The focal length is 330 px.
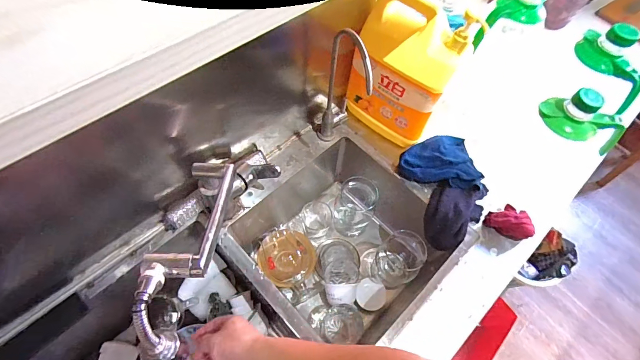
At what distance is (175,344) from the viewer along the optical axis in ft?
1.30

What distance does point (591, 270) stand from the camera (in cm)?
160.3

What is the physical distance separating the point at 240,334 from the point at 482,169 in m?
1.66

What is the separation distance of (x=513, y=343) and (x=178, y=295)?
136.4 cm

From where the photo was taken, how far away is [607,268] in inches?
63.37

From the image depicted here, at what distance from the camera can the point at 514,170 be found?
1687 mm

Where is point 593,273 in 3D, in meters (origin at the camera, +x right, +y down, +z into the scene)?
(1.300, 0.445, 1.592)

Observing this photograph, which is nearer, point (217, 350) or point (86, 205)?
point (217, 350)

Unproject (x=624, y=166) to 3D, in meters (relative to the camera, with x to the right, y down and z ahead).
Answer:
(1.652, -0.075, 1.816)

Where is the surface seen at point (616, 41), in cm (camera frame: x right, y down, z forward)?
(47.6, -22.3, 53.6)

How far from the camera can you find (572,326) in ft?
4.80

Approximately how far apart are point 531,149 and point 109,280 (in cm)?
174.8

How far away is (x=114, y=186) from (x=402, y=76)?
71.4 centimetres

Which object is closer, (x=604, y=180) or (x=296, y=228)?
(x=296, y=228)

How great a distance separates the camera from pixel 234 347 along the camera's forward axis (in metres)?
0.44

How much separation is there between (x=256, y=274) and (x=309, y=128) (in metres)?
0.35

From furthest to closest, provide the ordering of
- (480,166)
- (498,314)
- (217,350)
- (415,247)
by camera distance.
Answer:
1. (480,166)
2. (498,314)
3. (415,247)
4. (217,350)

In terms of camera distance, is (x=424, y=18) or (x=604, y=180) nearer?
(x=424, y=18)

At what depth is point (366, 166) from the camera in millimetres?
856

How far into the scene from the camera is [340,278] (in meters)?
0.79

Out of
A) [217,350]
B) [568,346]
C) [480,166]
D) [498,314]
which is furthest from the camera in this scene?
[480,166]

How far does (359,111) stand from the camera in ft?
2.52

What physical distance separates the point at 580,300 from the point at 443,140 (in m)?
1.39
